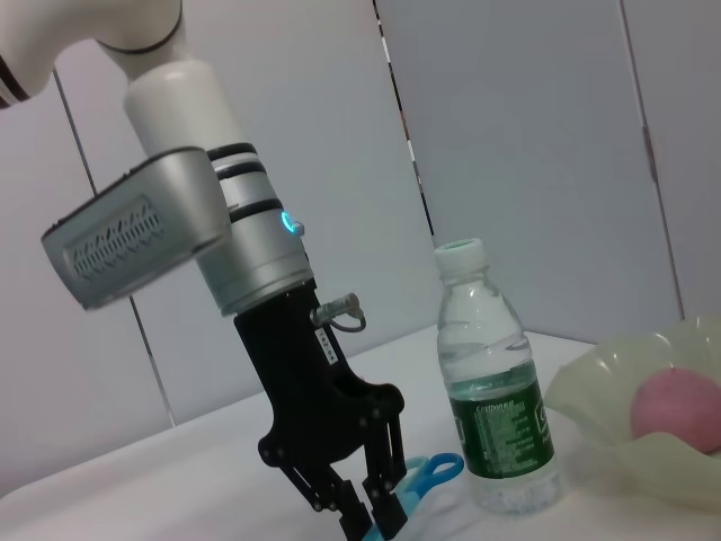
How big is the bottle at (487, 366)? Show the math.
True size ~ 17.8 cm
Endpoints: (456, 241), (524, 513)
Size in the image = sqrt((524 - 456)**2 + (513 - 241)**2) = 280 px
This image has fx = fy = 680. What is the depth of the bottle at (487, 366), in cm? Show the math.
Distance = focal length * true size / size in the image = 680 * 17.8 / 280 = 43.2 cm
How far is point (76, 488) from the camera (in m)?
0.706
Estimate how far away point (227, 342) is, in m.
0.854
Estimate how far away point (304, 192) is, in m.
0.876
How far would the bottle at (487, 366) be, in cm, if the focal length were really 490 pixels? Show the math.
Distance = focal length * true size / size in the image = 490 * 17.8 / 280 = 31.1 cm
